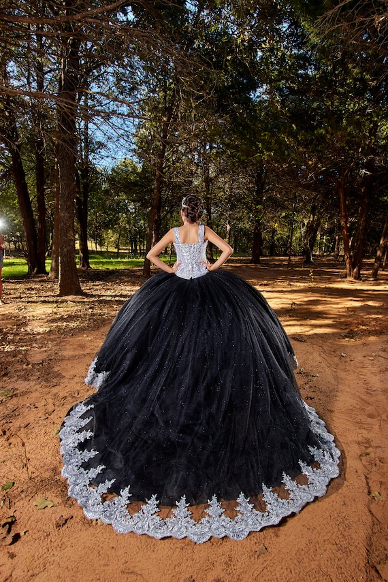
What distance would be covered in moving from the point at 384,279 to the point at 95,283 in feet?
47.0

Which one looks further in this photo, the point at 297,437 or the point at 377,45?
the point at 377,45

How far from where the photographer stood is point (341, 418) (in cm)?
371

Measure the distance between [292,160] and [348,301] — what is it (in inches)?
229

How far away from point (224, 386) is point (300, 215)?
18.9 metres

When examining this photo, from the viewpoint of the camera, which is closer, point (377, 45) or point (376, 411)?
point (376, 411)

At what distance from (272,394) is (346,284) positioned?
12884 millimetres

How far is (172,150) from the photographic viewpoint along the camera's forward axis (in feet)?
37.8

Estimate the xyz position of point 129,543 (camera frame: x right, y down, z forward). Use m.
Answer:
(-0.47, 1.84, 2.17)

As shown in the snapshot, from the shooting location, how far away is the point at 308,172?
41.0 feet

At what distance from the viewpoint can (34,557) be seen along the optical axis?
2.06 m

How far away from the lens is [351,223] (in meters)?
23.2

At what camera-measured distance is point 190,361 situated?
9.06 feet

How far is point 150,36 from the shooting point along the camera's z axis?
5484 mm

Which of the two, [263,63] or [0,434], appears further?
[263,63]

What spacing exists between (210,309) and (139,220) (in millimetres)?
30547

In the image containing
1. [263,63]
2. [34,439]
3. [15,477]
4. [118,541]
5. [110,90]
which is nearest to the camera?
[118,541]

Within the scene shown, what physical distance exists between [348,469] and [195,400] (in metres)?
1.68

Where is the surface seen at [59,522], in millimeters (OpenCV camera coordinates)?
(-1036, 1784, 2301)

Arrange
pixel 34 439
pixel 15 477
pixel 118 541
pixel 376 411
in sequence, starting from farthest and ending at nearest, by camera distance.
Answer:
pixel 376 411 → pixel 34 439 → pixel 15 477 → pixel 118 541

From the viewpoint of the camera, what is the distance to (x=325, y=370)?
507 centimetres

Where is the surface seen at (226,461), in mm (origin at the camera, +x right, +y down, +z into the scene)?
(273, 1437, 2521)

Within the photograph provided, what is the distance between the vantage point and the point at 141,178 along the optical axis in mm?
16156
